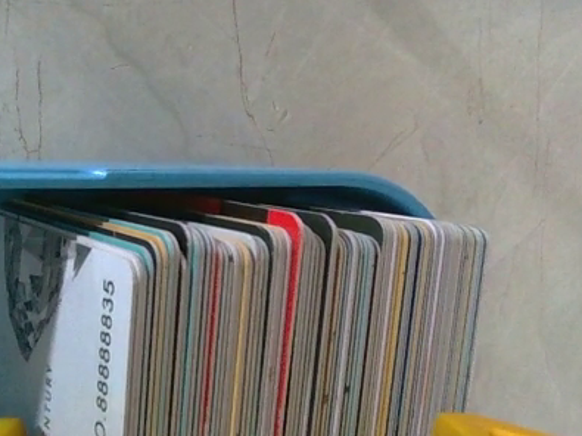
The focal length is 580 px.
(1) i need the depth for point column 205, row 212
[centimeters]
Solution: 9.3 centimeters.
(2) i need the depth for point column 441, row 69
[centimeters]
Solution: 18.2 centimeters.
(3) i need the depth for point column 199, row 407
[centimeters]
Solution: 7.6 centimeters.
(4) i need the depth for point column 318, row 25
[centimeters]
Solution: 15.3 centimeters.
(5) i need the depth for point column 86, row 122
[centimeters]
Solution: 12.0 centimeters.
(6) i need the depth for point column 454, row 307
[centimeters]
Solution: 10.5 centimeters.
